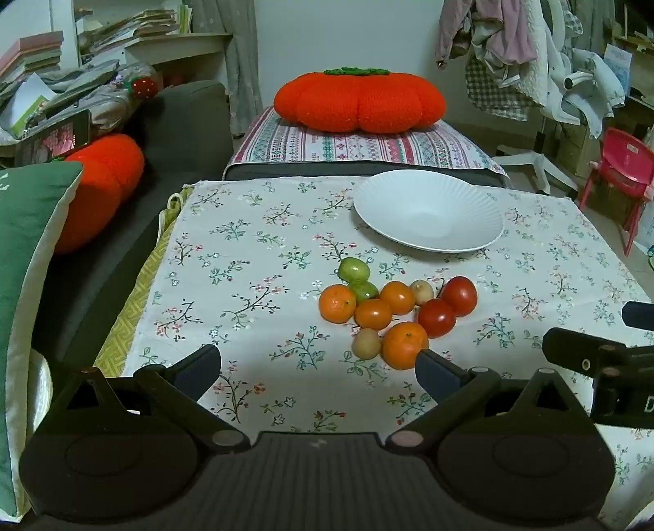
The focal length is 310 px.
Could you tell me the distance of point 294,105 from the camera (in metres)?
0.523

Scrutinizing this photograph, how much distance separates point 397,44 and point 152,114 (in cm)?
169.6

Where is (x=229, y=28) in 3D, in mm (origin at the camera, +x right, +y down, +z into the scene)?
(-528, -1486, 1283)

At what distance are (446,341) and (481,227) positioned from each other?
0.189 m

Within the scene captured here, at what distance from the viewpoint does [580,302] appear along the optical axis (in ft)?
0.985

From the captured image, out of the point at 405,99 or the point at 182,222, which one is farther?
the point at 405,99

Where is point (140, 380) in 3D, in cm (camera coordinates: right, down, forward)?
(-5.5, 3.1, 8.0)

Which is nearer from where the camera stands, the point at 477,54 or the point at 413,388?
the point at 413,388

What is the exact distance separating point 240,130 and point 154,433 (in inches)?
79.55

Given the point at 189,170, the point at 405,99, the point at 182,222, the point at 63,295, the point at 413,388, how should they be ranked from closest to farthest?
the point at 413,388 < the point at 63,295 < the point at 182,222 < the point at 405,99 < the point at 189,170

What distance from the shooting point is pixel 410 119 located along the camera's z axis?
19.22 inches

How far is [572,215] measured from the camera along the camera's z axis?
461 mm

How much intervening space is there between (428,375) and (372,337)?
0.150 m

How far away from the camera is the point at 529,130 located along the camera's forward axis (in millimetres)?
1579

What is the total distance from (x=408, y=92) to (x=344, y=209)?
0.904ft

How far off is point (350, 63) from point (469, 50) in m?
0.870

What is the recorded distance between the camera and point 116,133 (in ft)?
1.385

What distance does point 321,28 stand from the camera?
1.402m

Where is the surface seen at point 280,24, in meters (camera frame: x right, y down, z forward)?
(-0.239, -1.595, 1.397)

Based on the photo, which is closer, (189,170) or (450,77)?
(189,170)

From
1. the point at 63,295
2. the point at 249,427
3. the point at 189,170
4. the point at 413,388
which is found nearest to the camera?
the point at 249,427

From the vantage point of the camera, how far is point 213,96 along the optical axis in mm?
537

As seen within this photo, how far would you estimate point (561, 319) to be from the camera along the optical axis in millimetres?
285
